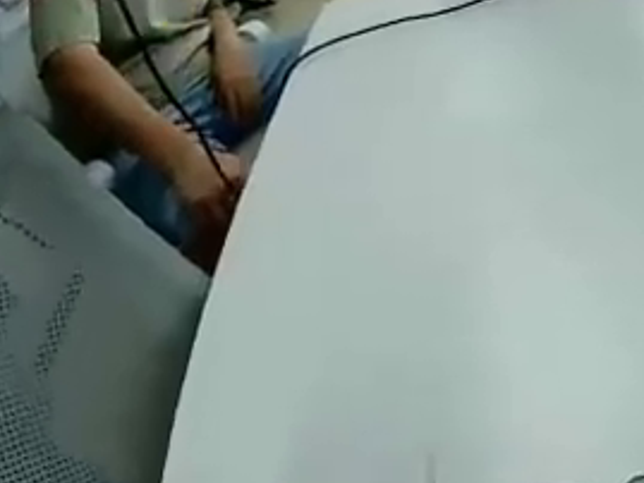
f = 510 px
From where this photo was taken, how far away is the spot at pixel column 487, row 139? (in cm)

The camera is 33.6 cm from the spot at pixel column 487, row 139.

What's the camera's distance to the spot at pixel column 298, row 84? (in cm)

That's 46.7 cm.

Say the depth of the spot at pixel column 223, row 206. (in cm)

That's 72.6 cm.

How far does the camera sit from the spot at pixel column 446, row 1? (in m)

0.539 m or so.

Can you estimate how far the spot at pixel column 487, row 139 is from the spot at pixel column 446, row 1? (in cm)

Approximately 29.7 cm.

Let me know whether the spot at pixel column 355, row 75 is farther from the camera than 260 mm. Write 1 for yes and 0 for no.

1

